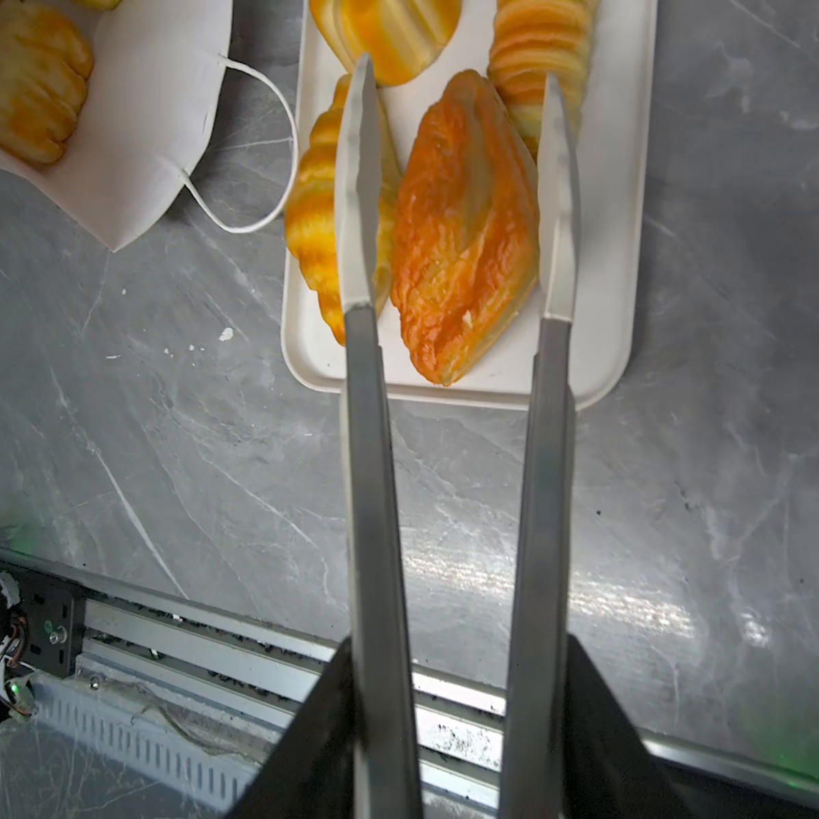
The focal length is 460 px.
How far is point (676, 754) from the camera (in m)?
0.23
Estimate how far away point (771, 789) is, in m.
0.21
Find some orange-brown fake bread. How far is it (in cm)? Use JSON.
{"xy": [465, 211], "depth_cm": 20.5}
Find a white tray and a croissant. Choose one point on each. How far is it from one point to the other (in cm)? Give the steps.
White tray: at (615, 109), depth ≈ 24.6 cm
Croissant: at (542, 29), depth ≈ 23.0 cm
Difference across the image ≈ 5.0 cm
Depth difference = 24.6 − 23.0 = 1.6 cm
Straight-line distance = √(difference across the image² + depth difference²) = √(5.0² + 1.6²) = 5.2 cm
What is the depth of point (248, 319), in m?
0.34
